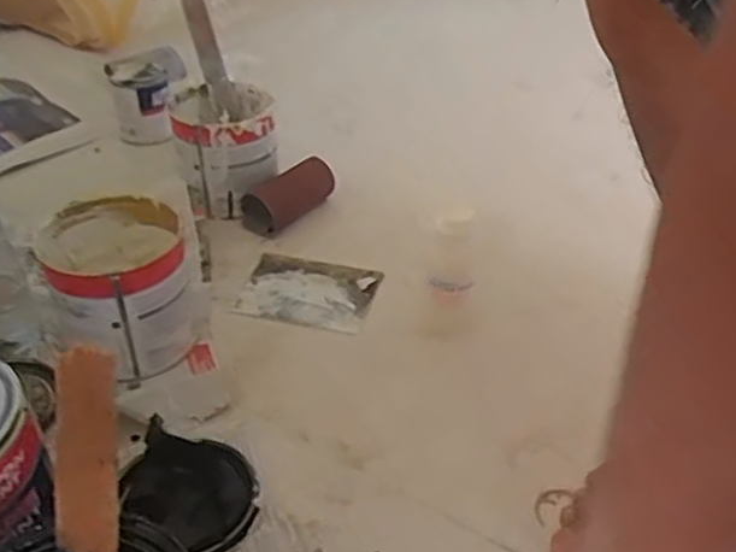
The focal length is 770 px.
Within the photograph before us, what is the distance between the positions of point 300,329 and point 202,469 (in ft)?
0.526

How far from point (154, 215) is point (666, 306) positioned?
17.77 inches

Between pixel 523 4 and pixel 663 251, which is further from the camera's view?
pixel 523 4

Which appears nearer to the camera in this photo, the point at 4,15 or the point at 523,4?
the point at 4,15

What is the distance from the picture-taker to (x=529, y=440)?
0.571 meters

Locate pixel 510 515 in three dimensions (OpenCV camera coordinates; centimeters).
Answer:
(9.6, 16.2, 51.6)

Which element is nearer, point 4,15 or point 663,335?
point 663,335

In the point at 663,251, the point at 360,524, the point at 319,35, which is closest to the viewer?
the point at 663,251

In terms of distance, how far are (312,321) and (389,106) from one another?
0.453 metres

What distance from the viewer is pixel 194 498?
516 mm

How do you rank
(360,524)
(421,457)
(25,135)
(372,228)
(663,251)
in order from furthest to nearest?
(25,135)
(372,228)
(421,457)
(360,524)
(663,251)

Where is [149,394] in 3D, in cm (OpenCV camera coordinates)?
(-16.5, 9.0, 59.4)

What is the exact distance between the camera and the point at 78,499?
35.1 cm

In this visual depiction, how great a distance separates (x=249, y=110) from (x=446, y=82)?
1.387 feet

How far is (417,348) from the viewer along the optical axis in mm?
649

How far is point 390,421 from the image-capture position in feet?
1.909

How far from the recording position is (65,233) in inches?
24.20

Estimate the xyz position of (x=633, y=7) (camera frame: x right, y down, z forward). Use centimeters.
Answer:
(13.8, -14.0, 39.3)

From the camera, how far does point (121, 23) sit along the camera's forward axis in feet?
3.713

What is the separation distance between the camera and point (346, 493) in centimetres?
52.4

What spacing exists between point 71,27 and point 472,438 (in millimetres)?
940

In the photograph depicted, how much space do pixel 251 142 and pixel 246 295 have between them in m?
0.161

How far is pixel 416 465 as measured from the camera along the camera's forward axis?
0.551 m
